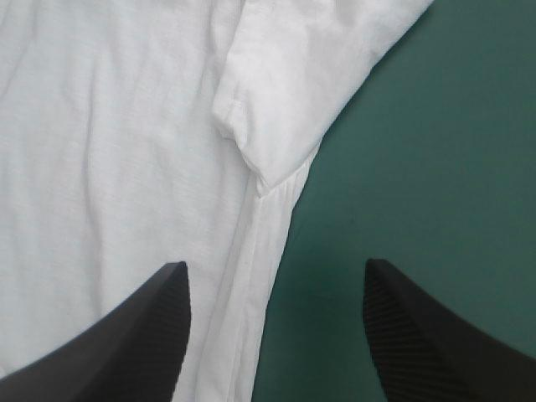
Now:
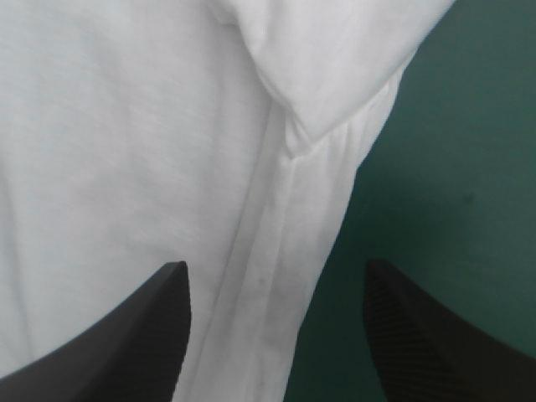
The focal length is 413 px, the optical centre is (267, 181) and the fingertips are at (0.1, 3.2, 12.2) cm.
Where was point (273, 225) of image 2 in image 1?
[252, 232]
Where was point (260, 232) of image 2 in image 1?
[245, 237]
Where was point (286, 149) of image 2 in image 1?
[257, 192]
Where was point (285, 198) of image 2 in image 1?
[257, 218]
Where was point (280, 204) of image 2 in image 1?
[255, 221]
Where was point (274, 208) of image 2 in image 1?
[252, 223]
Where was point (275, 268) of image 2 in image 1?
[253, 255]
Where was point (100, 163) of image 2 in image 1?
[154, 214]
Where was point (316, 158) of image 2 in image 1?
[272, 197]
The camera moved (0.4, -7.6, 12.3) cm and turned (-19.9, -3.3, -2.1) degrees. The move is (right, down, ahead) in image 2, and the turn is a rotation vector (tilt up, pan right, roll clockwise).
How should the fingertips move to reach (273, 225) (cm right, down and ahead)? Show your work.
Same point in image 1: (252, 232)
Lens distortion: small
Corrected for the turn = (252, 232) rotated by (19.9, 3.3, 2.1) degrees = (277, 87)
Shift in y = 87 - 225 = -138 px
Pixels from centre = 87 - 181 = -94 px
Depth = (focal length * move down - pixels from centre * move ahead) / shift = (413 * (-7.6) - (-94) * 12.3) / (-138) = (-3138.8 - (-1156.2)) / (-138) = -1982.6 / (-138) = 14.4 cm
Right of the camera = (x - centre x) * depth / focal length = (273 - 267) * 14.4 / 413 = 0.2 cm
Down from the camera = (y - centre y) * depth / focal length = (225 - 181) * 14.4 / 413 = 1.5 cm
From the fingertips = (right, down, depth) - fingertips = (0.2, 1.5, 14.4) - (0.1, 3.2, 12.2) = (0.1, -1.7, 2.2) cm
If I closed now, would that point be between the fingertips? no
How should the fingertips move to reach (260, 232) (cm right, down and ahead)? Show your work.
Same point in image 1: (245, 237)
Lens distortion: small
Corrected for the turn = (245, 237) rotated by (19.9, 3.3, 2.1) degrees = (270, 91)
Shift in y = 91 - 232 = -141 px
Pixels from centre = 91 - 181 = -90 px
Depth = (focal length * move down - pixels from centre * move ahead) / shift = (413 * (-7.6) - (-90) * 12.3) / (-141) = (-3138.8 - (-1107)) / (-141) = -2031.8 / (-141) = 14.4 cm
Right of the camera = (x - centre x) * depth / focal length = (260 - 267) * 14.4 / 413 = -0.2 cm
Down from the camera = (y - centre y) * depth / focal length = (232 - 181) * 14.4 / 413 = 1.8 cm
From the fingertips = (right, down, depth) - fingertips = (-0.2, 1.8, 14.4) - (0.1, 3.2, 12.2) = (-0.3, -1.4, 2.2) cm
If I closed now, would that point be between the fingertips? no
